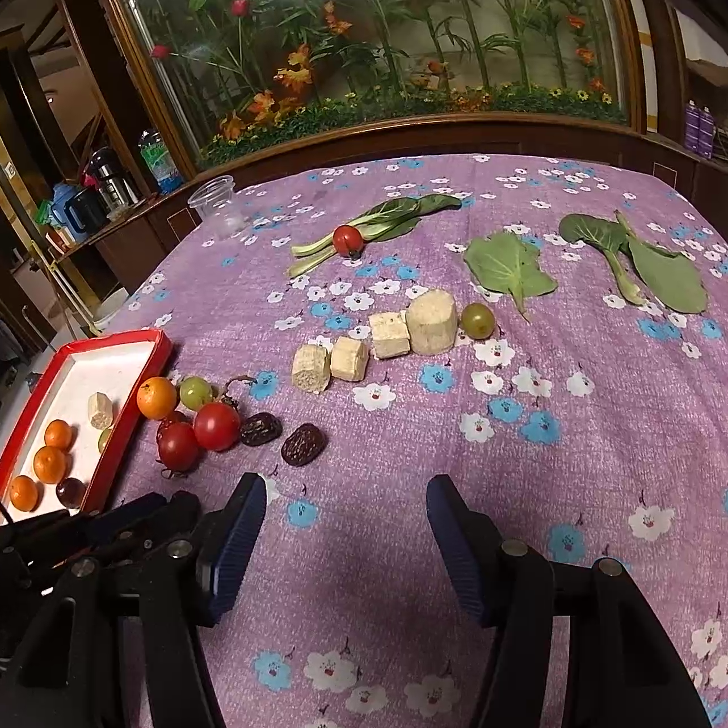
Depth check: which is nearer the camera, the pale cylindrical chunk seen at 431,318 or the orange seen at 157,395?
The pale cylindrical chunk is the nearer one.
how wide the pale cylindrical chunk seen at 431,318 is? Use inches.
The pale cylindrical chunk seen at 431,318: about 1.3 inches.
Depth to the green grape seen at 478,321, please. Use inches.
I'd say 8.5 inches.
